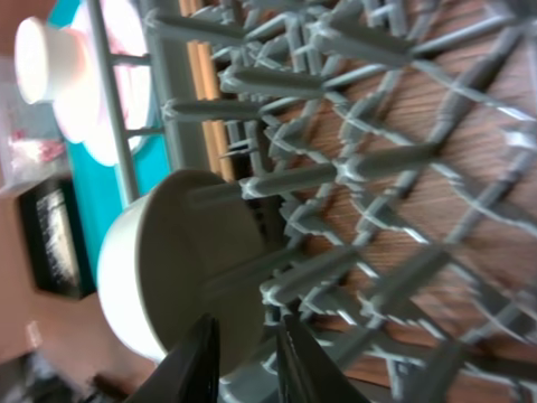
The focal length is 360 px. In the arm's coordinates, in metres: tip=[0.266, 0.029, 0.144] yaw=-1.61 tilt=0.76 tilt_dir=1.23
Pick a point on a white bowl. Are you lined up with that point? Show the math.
White bowl: pixel (171, 269)
Going straight down, the gripper lands at: (426, 220)
Offset right in the picture ≈ -0.086 m
Offset up in the picture ≈ -0.020 m
Picture right, in the arm's axes = (cos(yaw), sin(yaw)) = (cos(-1.61), sin(-1.61)) = (-0.039, -0.999)
Picture up, in the arm's axes = (-sin(yaw), cos(yaw)) = (0.999, -0.039)
Move = offset right * picture right + offset up * picture up = -0.086 * (-0.039, -0.999) + (-0.020) * (0.999, -0.039) = (-0.017, 0.087) m
New position = tip + move = (0.266, 0.029) + (-0.017, 0.087) = (0.249, 0.116) m
Length of the move = sqrt((-0.017)^2 + 0.087^2) = 0.089 m
Lined up (within 0.02 m)? 0.089 >= 0.02, so no
